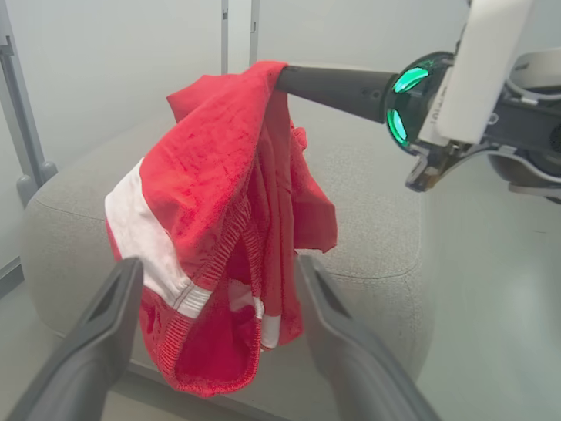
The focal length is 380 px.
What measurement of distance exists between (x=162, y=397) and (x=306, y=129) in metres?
0.525

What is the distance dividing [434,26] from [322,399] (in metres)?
1.452

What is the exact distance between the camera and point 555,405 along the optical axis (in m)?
0.694

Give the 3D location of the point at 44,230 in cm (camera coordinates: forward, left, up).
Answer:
(47.8, 32.6, -2.6)

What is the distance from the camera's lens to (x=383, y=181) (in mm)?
537

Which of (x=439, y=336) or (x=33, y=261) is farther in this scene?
(x=439, y=336)

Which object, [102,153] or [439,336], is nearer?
[102,153]

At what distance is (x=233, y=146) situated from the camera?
0.719 ft

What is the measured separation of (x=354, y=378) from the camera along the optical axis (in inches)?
2.83

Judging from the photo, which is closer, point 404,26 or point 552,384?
point 552,384

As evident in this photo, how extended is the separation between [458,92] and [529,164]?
60mm

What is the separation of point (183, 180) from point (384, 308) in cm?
27.0

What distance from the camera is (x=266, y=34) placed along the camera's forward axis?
62.32 inches

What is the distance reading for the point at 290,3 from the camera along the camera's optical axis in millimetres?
1513

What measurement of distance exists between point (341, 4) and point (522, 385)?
1349 millimetres

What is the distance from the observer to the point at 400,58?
154.3cm

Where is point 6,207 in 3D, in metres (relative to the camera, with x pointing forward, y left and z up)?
(0.728, 0.584, 0.009)

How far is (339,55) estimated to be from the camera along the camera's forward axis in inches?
61.70

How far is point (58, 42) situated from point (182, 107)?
614 mm

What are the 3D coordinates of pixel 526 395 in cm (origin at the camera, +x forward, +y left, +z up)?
(70.5, -44.6, -33.5)

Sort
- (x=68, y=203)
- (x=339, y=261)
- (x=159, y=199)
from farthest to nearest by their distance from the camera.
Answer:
(x=68, y=203) > (x=339, y=261) > (x=159, y=199)

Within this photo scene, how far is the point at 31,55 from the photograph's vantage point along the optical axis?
0.737 m

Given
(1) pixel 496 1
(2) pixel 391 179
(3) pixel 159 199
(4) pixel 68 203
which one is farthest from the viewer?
(2) pixel 391 179
